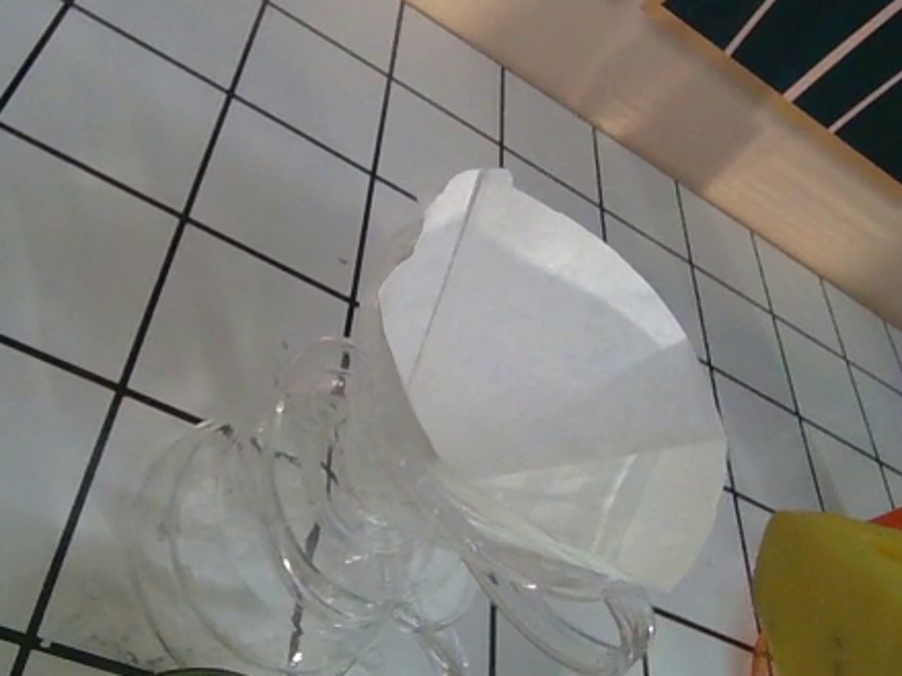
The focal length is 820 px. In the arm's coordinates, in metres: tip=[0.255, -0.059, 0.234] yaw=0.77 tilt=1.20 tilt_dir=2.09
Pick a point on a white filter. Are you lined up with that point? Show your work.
White filter: at (551, 372)
Spot straight below the gripper: below the picture
Error right in the picture ≈ 0.110 m
Error up in the picture ≈ 0.089 m
Picture right, in the arm's axes = (cos(yaw), sin(yaw)) = (cos(0.77), sin(0.77)) = (0.718, 0.696)
Picture up, in the arm's axes = (-sin(yaw), cos(yaw)) = (-0.696, 0.718)
Move = error right × picture right + error up × picture up = 0.110 × (0.718, 0.696) + 0.089 × (-0.696, 0.718) = (0.017, 0.140) m
New position = tip + move = (0.255, -0.059) + (0.017, 0.140) = (0.272, 0.081) m
Length of the move = √(0.017² + 0.140²) = 0.141 m
Lined up (within 0.02 m)? 0.141 ≥ 0.02, so no
